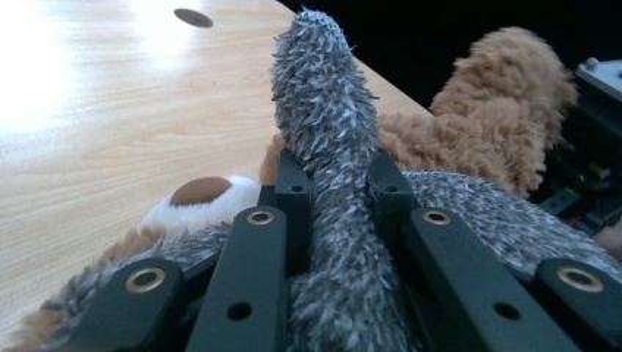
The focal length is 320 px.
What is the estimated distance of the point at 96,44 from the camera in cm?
29.3

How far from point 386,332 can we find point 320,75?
7.6cm

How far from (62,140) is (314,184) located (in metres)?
0.202

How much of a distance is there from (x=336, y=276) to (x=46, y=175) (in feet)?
0.655

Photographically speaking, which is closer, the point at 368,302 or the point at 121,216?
the point at 368,302

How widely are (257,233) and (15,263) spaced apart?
0.507ft

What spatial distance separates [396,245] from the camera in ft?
0.270

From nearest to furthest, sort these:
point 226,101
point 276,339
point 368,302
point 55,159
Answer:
point 276,339, point 368,302, point 55,159, point 226,101

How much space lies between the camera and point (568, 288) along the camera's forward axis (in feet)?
0.185

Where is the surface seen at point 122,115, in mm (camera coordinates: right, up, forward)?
(-146, 47, 245)

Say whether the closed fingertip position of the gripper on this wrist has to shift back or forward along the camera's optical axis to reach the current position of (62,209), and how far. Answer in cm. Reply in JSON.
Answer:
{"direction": "forward", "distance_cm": 6.9}

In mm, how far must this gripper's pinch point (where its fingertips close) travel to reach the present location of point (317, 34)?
44

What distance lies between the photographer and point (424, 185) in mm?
113

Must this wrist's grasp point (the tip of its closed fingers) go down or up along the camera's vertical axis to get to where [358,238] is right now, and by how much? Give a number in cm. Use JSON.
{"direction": "down", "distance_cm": 2.0}

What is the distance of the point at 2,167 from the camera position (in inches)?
7.05

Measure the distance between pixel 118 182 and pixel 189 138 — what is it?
0.069 meters

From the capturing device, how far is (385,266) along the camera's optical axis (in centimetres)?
7.7

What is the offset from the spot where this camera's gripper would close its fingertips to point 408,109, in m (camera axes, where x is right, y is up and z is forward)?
(0.150, 0.102, 0.398)

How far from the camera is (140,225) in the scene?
0.189m

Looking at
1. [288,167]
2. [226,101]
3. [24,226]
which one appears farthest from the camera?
[226,101]

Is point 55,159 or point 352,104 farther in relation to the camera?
point 55,159

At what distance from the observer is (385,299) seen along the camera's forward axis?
70 mm

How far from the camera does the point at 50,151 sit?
19.8cm

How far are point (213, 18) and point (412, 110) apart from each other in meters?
0.326

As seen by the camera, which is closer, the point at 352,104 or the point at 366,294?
the point at 366,294

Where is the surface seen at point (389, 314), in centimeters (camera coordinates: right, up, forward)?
(1.7, -3.0, 6.8)

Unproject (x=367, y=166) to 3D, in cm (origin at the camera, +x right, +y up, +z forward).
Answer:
(1.7, 0.3, 9.6)
